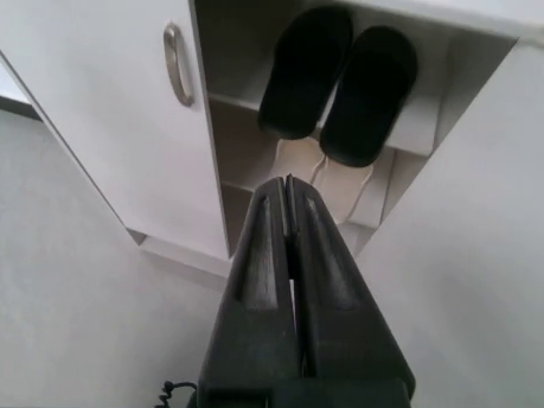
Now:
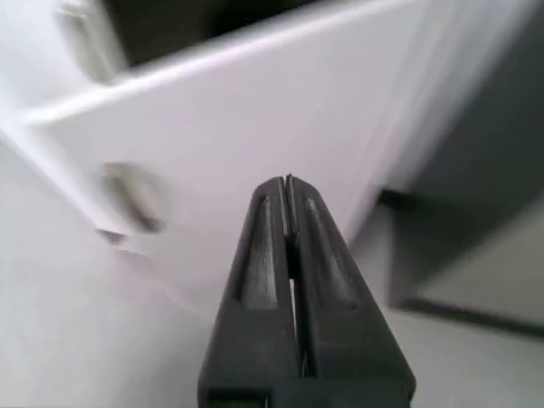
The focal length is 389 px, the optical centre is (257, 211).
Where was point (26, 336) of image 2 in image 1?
[43, 325]
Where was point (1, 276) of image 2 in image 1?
[23, 264]
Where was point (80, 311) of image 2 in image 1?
[98, 306]
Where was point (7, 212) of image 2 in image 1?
[34, 201]
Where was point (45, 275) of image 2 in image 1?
[67, 267]
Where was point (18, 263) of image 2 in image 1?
[41, 253]
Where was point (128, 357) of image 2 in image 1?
[142, 356]
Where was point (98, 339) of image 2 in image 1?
[114, 336]
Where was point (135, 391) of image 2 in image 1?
[147, 391]
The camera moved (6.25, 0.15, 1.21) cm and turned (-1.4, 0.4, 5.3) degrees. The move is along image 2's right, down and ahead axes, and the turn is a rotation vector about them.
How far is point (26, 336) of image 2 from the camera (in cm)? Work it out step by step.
Match in image 1: (43, 325)
Lens distortion: small
Corrected for the turn = (43, 325) rotated by (1.4, -0.4, -5.3) degrees = (52, 334)
Parallax in x = 52 - 26 = 26 px
Pixels from centre = 52 - 257 = -205 px
Depth = (focal length × move right - pixels from centre × move ahead) / parallax = (389 × 6.25 - (-205) × 1.21) / 26 = (2431.25 - (-248.05)) / 26 = 2679.3 / 26 = 103.1 cm
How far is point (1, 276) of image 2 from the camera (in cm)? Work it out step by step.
Match in image 1: (23, 264)
Lens distortion: small
Corrected for the turn = (23, 264) rotated by (1.4, -0.4, -5.3) degrees = (26, 276)
Parallax in x = 26 - 1 = 25 px
Pixels from centre = 26 - 257 = -231 px
Depth = (focal length × move right - pixels from centre × move ahead) / parallax = (389 × 6.25 - (-231) × 1.21) / 25 = (2431.25 - (-279.51)) / 25 = 2710.76 / 25 = 108.4 cm
